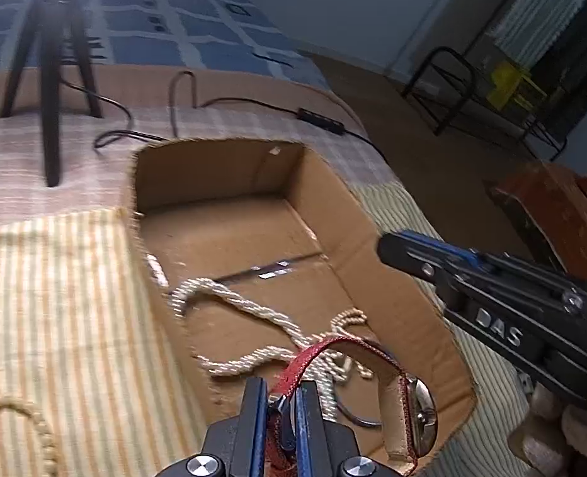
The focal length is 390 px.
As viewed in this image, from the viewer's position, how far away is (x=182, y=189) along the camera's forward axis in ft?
0.992

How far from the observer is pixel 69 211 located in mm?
269

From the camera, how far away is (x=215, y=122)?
0.423 m

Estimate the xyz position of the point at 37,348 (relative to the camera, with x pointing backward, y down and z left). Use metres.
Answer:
(-0.194, 0.063, 0.158)

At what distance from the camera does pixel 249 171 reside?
33.3cm

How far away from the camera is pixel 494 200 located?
158.8 cm

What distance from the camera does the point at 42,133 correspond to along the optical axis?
26.8 cm

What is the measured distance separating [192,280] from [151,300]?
0.032m

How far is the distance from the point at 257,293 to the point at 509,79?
2.118 m

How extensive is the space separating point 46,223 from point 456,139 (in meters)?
1.983

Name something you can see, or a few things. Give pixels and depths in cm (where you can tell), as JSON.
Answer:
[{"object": "wristwatch", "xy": [422, 415], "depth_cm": 12.3}, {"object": "open cardboard box", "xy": [214, 172], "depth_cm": 31.2}, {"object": "bead bracelet", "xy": [16, 455]}]

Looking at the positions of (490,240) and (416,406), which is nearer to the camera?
(416,406)

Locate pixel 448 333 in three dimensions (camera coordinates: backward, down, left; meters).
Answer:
(-0.264, 0.067, -0.115)

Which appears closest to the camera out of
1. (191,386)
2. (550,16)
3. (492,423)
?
(191,386)

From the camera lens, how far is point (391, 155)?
137.0 cm

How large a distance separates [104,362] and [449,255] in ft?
0.676

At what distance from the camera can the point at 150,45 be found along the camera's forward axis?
540mm

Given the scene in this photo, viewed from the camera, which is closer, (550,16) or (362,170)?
(362,170)
